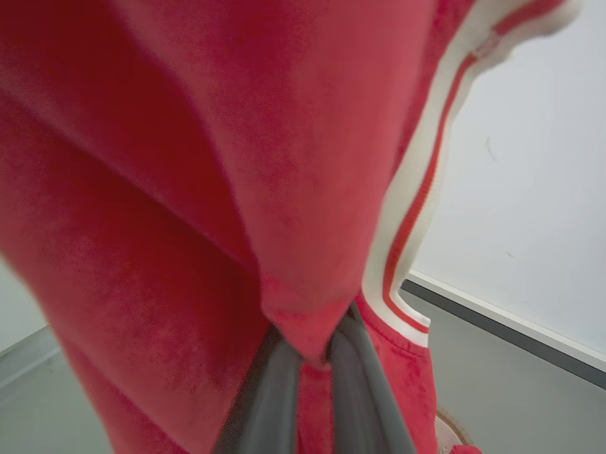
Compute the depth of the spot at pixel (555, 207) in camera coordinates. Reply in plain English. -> Roughly 44.7 cm from the viewpoint.
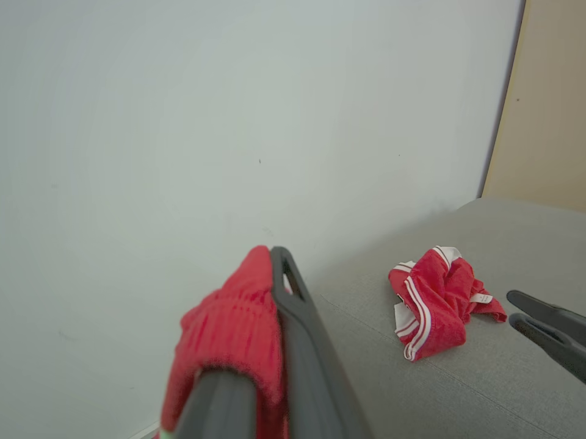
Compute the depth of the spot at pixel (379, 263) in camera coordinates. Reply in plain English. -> Roughly 74.0 cm from the viewpoint.
